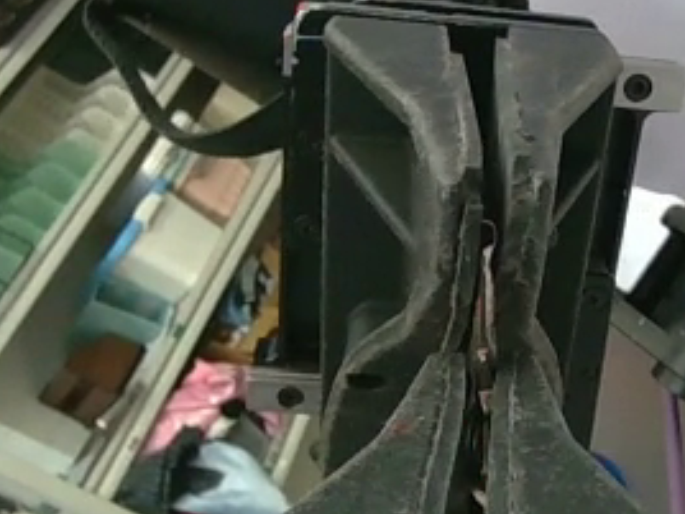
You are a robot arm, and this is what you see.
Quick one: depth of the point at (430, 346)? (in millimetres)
161 mm
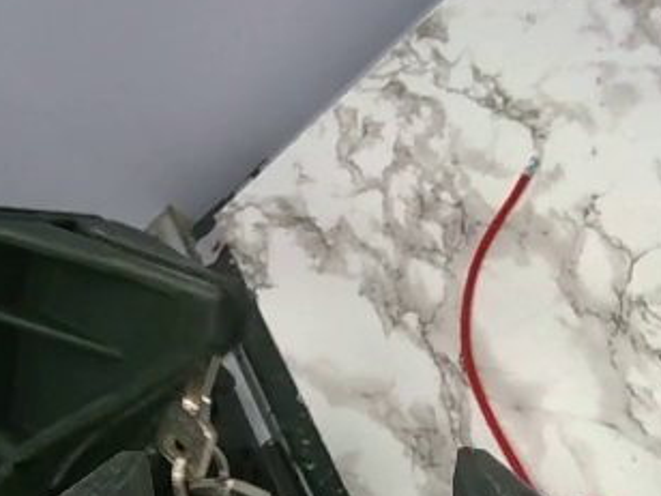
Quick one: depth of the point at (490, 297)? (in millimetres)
505 mm
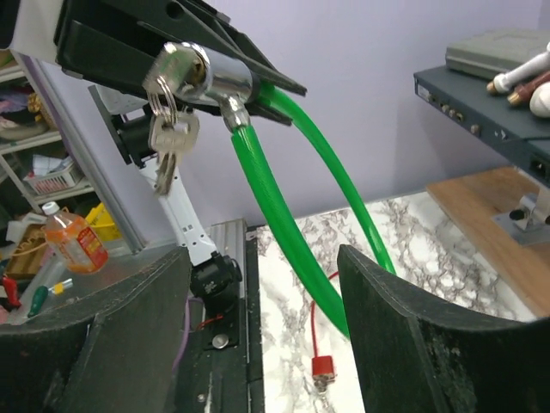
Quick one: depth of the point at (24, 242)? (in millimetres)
2021 mm
